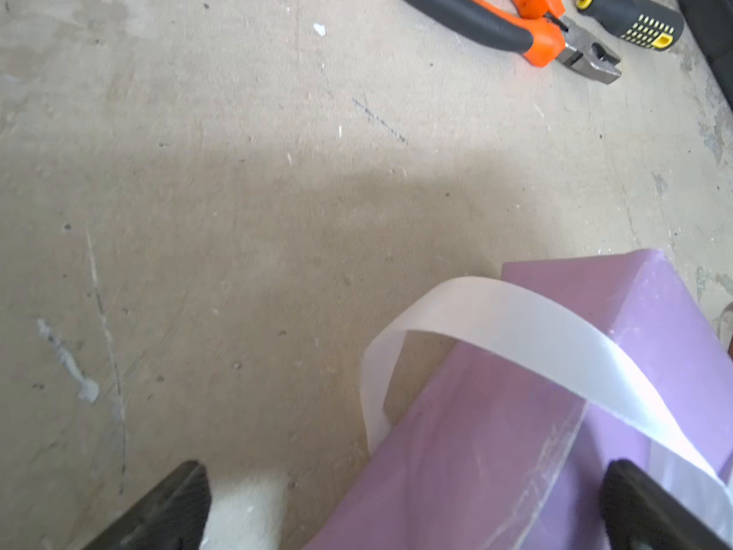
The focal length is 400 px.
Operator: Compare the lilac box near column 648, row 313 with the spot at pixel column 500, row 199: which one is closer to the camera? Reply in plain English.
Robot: The lilac box near column 648, row 313 and the spot at pixel column 500, row 199 differ in depth, and the closer of them is the lilac box near column 648, row 313.
